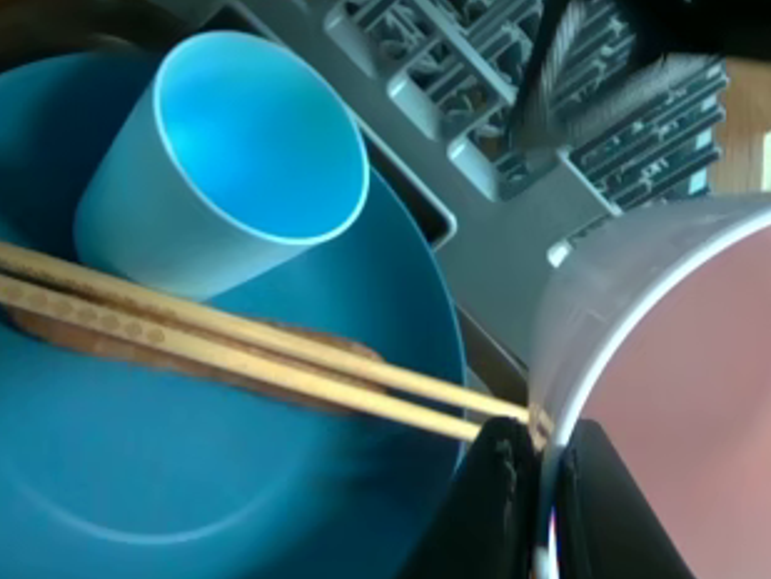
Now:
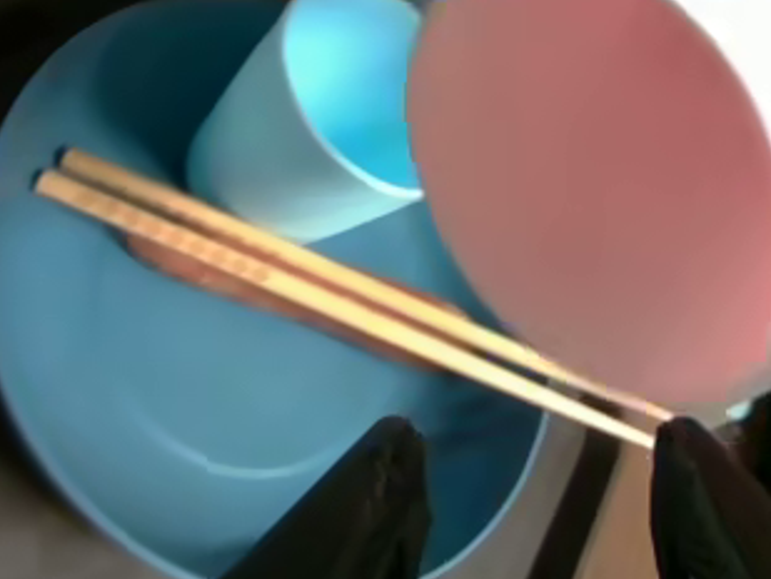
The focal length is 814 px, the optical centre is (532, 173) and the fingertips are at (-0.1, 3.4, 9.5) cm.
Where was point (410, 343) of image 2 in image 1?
[320, 388]
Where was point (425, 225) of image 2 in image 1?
[330, 268]
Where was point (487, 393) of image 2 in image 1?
[405, 430]
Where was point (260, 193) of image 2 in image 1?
[149, 254]
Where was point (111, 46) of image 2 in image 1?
out of view
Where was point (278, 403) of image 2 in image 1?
[186, 464]
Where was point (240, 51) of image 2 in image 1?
[120, 110]
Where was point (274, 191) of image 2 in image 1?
[164, 251]
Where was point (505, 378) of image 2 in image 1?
[421, 413]
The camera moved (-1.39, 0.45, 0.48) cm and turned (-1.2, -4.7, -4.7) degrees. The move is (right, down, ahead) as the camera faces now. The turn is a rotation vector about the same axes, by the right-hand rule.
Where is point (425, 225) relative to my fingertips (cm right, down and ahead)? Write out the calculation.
Match in image 1: (330, 268)
Lens distortion: small
With the camera's turn undone = (330, 268) rotated by (1.2, 4.7, 4.7) degrees = (394, 235)
Disparity in x = 394 - 425 = -31 px
Pixels from centre = 394 - 532 = -138 px
Depth = (focal length * move right - pixels from centre * move ahead) / disparity = (814 * (-1.39) - (-138) * 0.48) / (-31) = (-1131.46 - (-66.24)) / (-31) = -1065.22 / (-31) = 34.4 cm
Right of the camera = (x - centre x) * depth / focal length = (425 - 532) * 34.4 / 814 = -4.5 cm
Down from the camera = (y - centre y) * depth / focal length = (225 - 173) * 34.4 / 814 = 2.2 cm
From the fingertips = (right, down, depth) - fingertips = (-4.5, 2.2, 34.4) - (-0.1, 3.4, 9.5) = (-4.4, -1.2, 24.9) cm
Is that point where the fingertips would close? no
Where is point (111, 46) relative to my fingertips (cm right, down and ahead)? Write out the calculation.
Match in image 1: out of view, so can't triangulate
Estimated depth ~ 24.2 cm
Right of the camera ~ -12.7 cm
Down from the camera ~ -3.8 cm
From the fingertips = (right, down, depth) - fingertips = (-12.7, -3.8, 24.2) - (-0.1, 3.4, 9.5) = (-12.6, -7.2, 14.7) cm
Is that point where the fingertips would close? no
